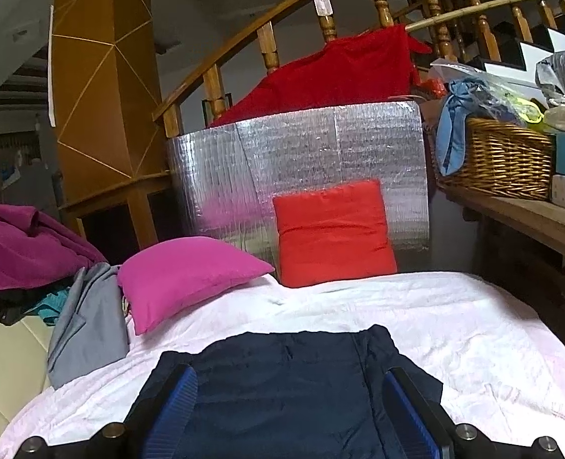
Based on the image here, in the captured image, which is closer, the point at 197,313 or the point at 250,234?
the point at 197,313

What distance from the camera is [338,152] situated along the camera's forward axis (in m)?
1.14

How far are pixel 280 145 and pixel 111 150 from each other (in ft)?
2.16

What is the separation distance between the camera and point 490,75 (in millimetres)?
634

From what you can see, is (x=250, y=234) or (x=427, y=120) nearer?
(x=427, y=120)

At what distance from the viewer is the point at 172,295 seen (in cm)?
72.8

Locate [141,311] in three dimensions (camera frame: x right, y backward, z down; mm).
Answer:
(-356, -697, 194)

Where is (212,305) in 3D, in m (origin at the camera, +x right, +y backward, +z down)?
(-0.193, -0.815, 0.206)

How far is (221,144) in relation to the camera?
1.19 metres

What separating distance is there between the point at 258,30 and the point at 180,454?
1.41 m

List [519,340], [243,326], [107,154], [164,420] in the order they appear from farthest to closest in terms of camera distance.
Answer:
[107,154], [243,326], [519,340], [164,420]

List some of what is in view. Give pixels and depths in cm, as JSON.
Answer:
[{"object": "folded navy padded garment", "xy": [281, 404], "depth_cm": 38.6}, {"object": "wicker basket", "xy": [502, 163], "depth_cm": 66.4}]

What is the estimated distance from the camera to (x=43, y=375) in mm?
584

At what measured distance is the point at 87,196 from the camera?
1.05 metres

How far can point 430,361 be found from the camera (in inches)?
19.49

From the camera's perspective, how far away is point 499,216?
699mm

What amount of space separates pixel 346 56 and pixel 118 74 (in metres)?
0.88

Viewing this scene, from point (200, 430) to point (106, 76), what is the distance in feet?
4.05
